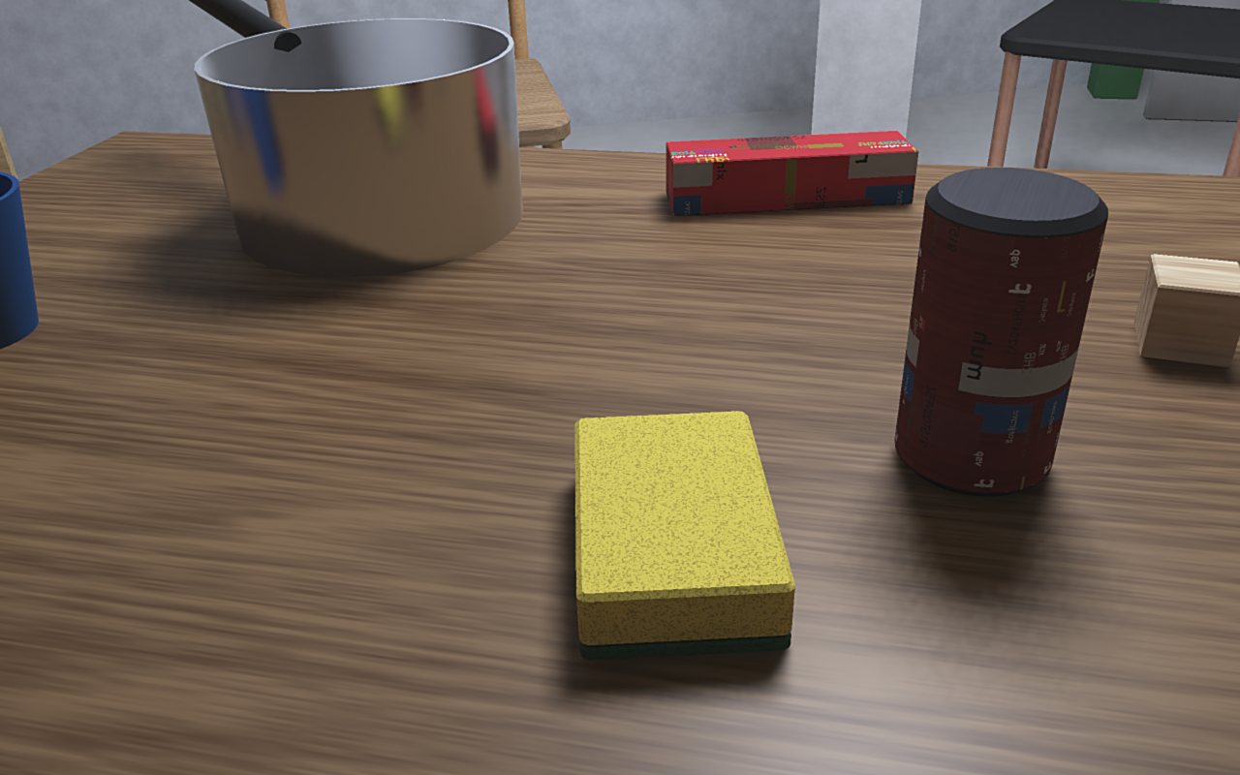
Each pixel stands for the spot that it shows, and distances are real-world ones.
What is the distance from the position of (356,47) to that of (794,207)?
13.32 inches

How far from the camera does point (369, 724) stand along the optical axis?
1.107ft

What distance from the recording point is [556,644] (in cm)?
36.6

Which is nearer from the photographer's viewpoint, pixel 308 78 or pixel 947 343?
pixel 947 343

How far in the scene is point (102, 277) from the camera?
25.67 inches

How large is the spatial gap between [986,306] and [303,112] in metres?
0.395

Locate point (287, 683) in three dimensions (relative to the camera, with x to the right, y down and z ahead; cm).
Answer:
(-11.3, 10.1, 35.4)

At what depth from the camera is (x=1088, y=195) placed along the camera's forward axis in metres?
0.390

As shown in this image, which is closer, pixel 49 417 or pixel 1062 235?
pixel 1062 235

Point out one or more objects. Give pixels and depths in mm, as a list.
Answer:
- sponge (676, 539): 368 mm
- box (790, 172): 704 mm

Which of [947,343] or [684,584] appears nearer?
[684,584]

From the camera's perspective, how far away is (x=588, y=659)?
357mm

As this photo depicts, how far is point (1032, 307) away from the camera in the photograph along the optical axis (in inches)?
15.09

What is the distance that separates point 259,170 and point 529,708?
40.8 cm

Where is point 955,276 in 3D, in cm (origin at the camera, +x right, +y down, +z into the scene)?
(12.6, -4.2, 39.0)

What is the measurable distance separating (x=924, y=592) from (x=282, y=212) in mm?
439

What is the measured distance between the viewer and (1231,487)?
1.420ft

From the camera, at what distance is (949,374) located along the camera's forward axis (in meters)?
0.409
